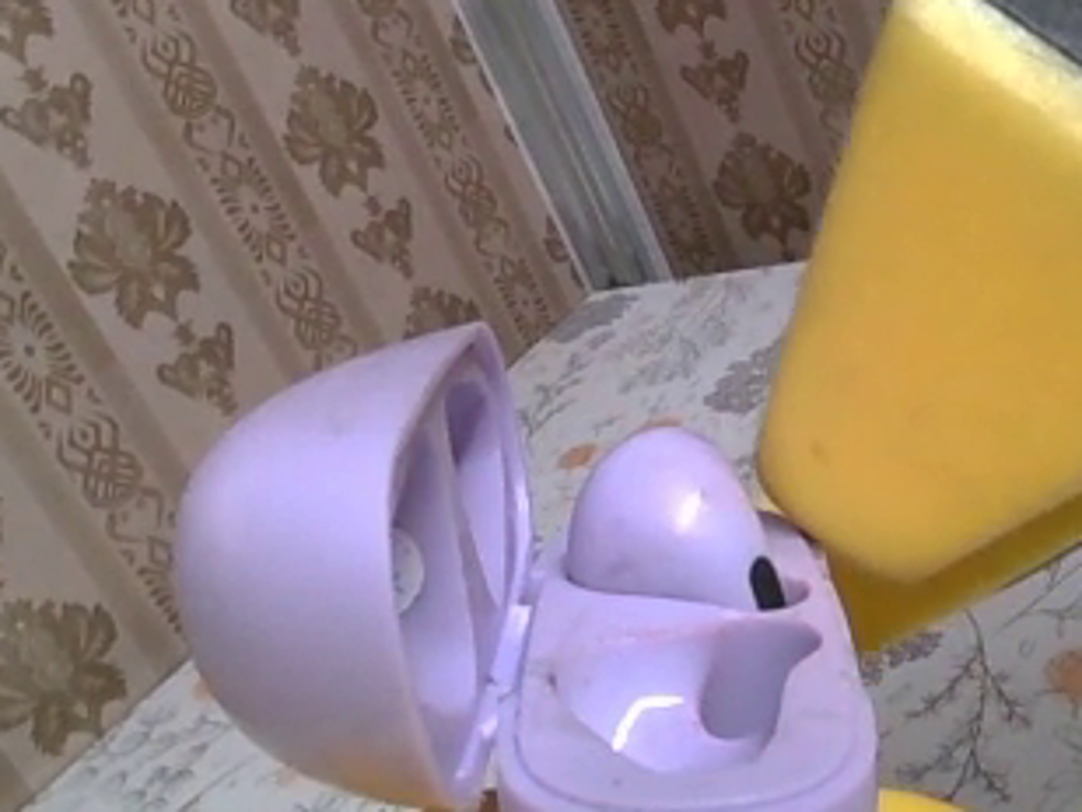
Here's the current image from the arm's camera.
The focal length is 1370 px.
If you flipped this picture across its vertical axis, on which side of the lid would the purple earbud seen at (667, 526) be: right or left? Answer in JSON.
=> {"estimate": "left"}
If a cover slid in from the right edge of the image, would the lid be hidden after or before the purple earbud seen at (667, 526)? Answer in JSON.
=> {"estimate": "after"}
